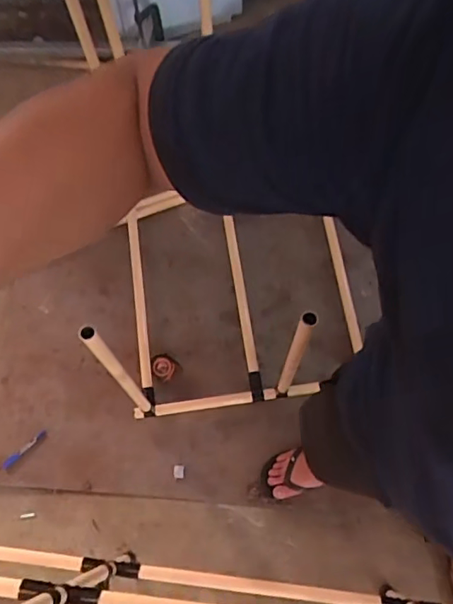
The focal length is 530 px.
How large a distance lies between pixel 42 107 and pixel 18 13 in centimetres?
262.2

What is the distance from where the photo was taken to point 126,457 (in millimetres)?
1419

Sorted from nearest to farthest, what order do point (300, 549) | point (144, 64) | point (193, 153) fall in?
point (193, 153), point (144, 64), point (300, 549)

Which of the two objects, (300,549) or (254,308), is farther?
(254,308)

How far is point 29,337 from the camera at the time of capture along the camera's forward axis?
4.930ft

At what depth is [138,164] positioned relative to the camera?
37.2 centimetres

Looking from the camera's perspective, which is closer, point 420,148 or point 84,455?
point 420,148

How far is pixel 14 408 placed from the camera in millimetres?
1568

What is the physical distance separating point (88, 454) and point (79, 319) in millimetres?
382

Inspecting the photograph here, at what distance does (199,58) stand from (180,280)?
4.303 ft

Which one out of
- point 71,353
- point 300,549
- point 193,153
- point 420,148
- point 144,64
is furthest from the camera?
point 71,353

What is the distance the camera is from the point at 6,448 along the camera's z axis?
1.440 metres

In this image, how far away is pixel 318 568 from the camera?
1344 mm

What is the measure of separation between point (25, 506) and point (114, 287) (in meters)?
0.640

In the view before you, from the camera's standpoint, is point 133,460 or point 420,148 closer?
point 420,148

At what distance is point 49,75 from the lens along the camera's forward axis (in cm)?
207.8

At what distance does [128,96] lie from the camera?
35.5 cm

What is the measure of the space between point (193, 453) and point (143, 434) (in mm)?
145

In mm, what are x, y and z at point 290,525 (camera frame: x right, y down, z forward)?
(166, 584, 1377)

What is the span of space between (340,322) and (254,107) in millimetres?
1422

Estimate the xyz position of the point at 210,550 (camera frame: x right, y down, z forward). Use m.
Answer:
(-0.040, 0.637, 1.351)

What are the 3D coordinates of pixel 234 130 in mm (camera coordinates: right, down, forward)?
(4, -97, 303)

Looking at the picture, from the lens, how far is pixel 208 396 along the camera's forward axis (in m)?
1.463
